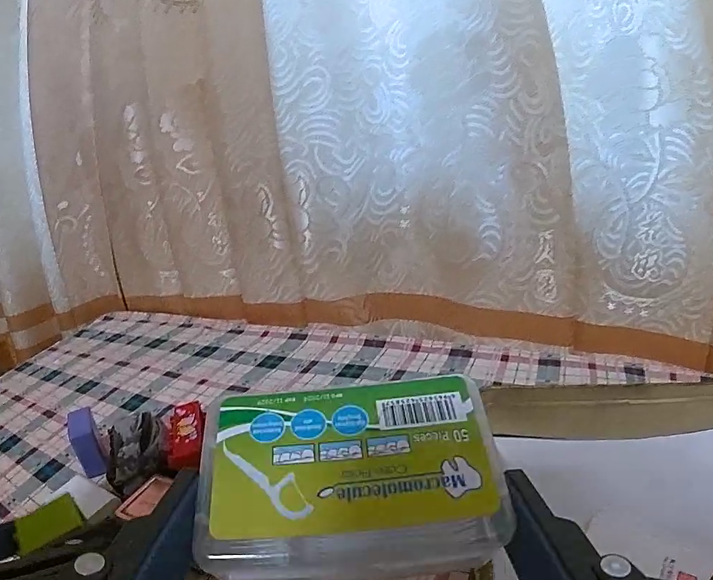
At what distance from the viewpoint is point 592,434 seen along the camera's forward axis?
249 mm

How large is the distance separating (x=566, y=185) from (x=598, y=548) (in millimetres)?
290

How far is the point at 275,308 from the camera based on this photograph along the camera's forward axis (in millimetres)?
496

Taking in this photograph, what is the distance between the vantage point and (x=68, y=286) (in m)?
0.59

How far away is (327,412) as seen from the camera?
0.363ft

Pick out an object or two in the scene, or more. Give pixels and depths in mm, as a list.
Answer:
- green label (349, 473): 97 mm

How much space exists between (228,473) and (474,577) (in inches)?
5.92

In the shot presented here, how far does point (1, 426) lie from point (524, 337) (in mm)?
532

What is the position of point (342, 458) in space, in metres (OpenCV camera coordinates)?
(-0.003, 0.040, 0.100)

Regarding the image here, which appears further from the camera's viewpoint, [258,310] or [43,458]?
[258,310]

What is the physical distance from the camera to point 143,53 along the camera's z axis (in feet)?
1.41

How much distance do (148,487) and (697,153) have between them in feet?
1.56

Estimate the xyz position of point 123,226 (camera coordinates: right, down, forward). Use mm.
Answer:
(-317, -97, 539)

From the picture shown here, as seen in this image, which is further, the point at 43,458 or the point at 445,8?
the point at 445,8

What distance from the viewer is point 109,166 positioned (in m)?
0.51

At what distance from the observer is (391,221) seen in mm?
442

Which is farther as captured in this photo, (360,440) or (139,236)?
(139,236)

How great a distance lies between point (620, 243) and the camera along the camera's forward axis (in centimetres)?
33.9
